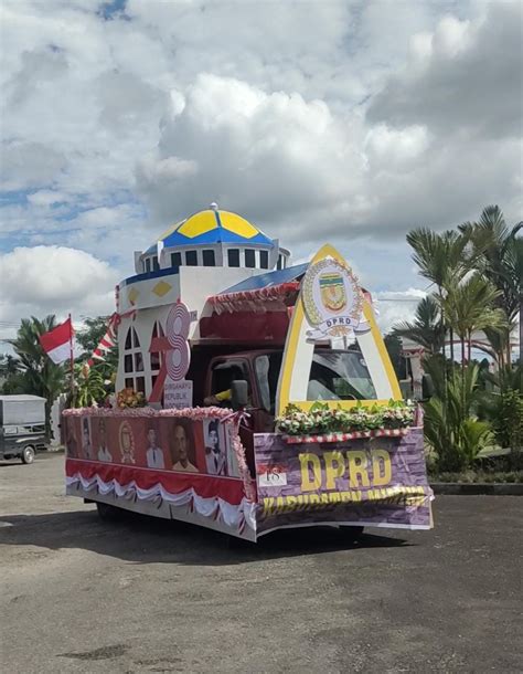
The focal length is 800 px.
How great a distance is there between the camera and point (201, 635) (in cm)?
562

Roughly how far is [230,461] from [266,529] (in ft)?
2.63

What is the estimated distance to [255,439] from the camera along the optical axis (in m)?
8.06

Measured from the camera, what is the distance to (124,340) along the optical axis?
39.4 ft

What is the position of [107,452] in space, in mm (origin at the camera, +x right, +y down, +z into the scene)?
(-2215, 1659, 11500)

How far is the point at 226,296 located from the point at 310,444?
2.58 metres

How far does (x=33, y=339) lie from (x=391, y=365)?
32641mm

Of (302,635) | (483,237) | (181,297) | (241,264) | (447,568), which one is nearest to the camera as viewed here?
(302,635)

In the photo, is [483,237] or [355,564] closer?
[355,564]

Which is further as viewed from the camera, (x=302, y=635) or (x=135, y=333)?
(x=135, y=333)

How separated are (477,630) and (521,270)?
19523 mm

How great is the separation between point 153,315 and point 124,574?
13.5ft

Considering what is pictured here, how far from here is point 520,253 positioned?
23.6 m

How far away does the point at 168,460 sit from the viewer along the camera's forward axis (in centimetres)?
975

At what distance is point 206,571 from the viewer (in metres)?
7.80

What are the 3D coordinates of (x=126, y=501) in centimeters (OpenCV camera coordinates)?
(-183, 222, 1081)

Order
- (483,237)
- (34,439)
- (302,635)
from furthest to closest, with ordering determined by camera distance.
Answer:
(34,439) → (483,237) → (302,635)

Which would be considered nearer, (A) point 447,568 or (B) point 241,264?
(A) point 447,568

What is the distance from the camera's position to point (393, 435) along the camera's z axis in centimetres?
862

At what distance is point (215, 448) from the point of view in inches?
343

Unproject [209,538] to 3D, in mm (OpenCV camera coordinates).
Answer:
(-640, 2458, 9758)

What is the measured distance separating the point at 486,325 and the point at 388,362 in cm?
624

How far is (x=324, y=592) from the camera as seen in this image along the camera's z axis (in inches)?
260
